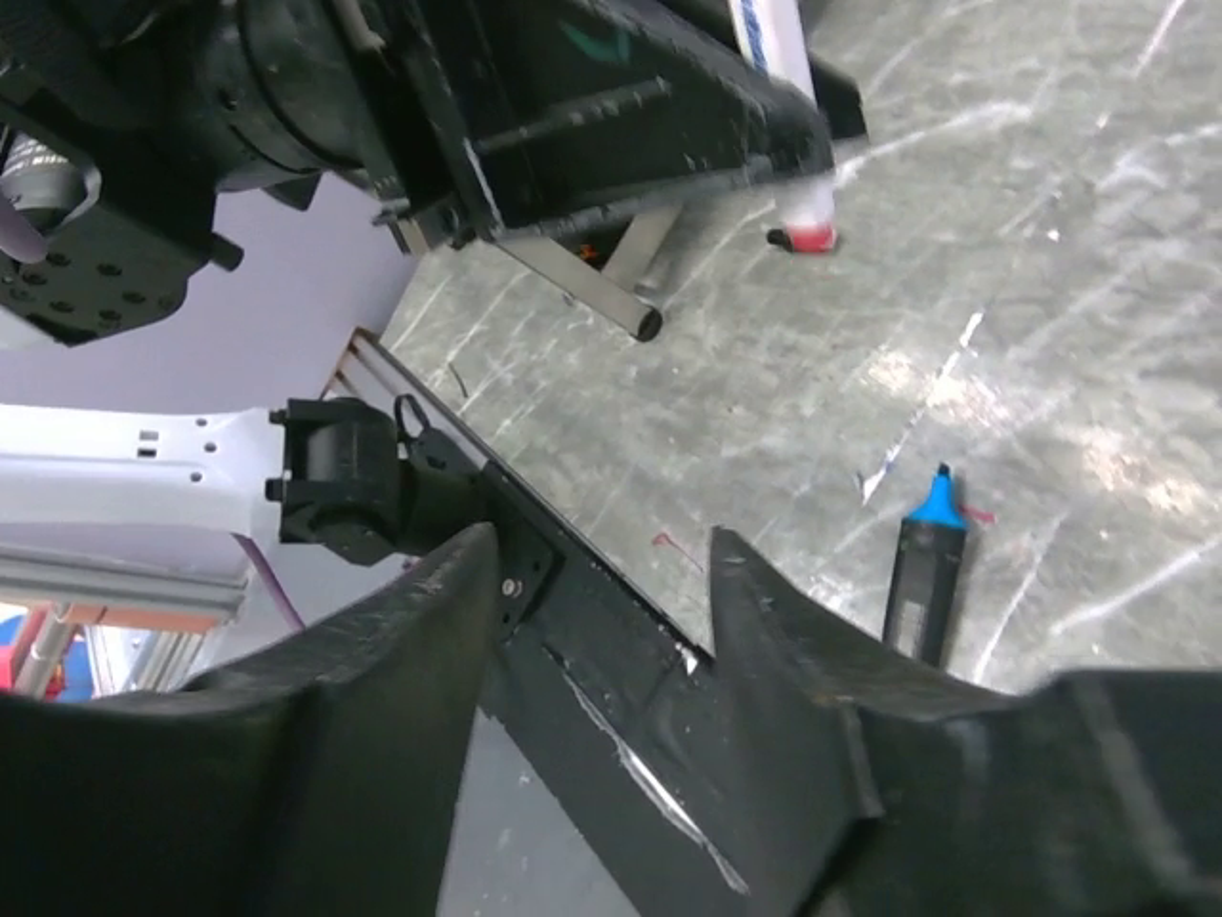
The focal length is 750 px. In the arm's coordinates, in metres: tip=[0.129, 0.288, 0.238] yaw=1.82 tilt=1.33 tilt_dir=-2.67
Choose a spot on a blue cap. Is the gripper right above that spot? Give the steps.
Blue cap: at (940, 511)
Where the gripper would land: (982, 652)
Gap right in the image ≈ -0.004 m
Gap up in the image ≈ 0.058 m
Image right, in the arm's axes = (cos(yaw), sin(yaw)) = (cos(1.82), sin(1.82)) = (-0.247, 0.969)
Image up, in the arm's axes = (-sin(yaw), cos(yaw)) = (-0.969, -0.247)
Move = gap right * image right + gap up * image up = -0.004 * (-0.247, 0.969) + 0.058 * (-0.969, -0.247) = (-0.055, -0.018) m
Target = tip + move = (0.129, 0.288) + (-0.055, -0.018) = (0.074, 0.270) m
Distance to move = sqrt((-0.055)^2 + (-0.018)^2) = 0.058 m
Lined up (within 0.02 m)? 0.058 >= 0.02, so no
